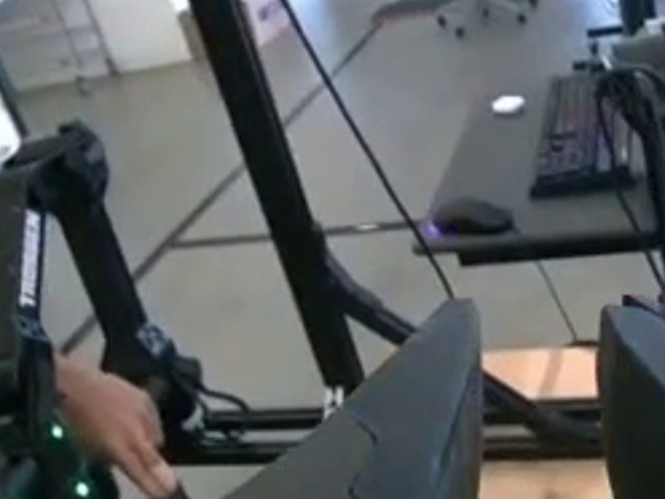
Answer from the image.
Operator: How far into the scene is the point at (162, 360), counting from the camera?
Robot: Approximately 102.8 cm.
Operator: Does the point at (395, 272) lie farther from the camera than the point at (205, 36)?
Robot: Yes.
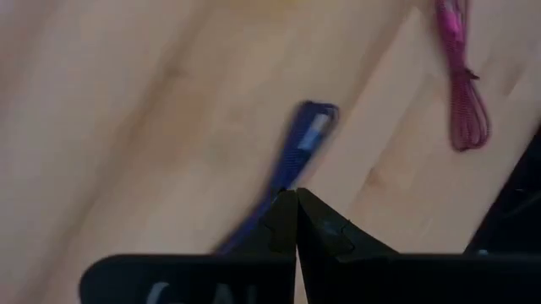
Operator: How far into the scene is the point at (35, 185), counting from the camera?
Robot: Approximately 18.5 cm.
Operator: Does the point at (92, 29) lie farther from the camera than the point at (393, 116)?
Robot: No.
